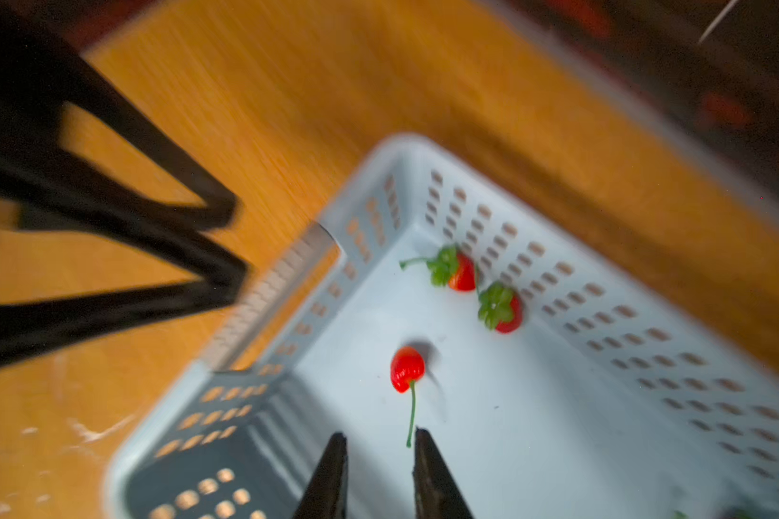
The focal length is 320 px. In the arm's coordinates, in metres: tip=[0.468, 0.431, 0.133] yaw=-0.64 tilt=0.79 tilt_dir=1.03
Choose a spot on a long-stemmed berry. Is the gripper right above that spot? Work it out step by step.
Long-stemmed berry: at (407, 370)
Spot straight below the gripper: (369, 450)
Offset right in the picture ≈ 0.014 m
Offset up in the picture ≈ 0.025 m
Picture right, in the arm's axes = (cos(yaw), sin(yaw)) = (cos(-0.64), sin(-0.64)) = (0.802, -0.597)
Picture up, in the arm's axes = (-sin(yaw), cos(yaw)) = (0.597, 0.802)
Move = offset right × picture right + offset up × picture up = 0.014 × (0.802, -0.597) + 0.025 × (0.597, 0.802) = (0.026, 0.012) m
New position = tip + move = (0.468, 0.431) + (0.026, 0.012) = (0.494, 0.443) m
Length of the move = √(0.026² + 0.012²) = 0.029 m
Lined up (within 0.02 m)? 0.029 ≥ 0.02, so no
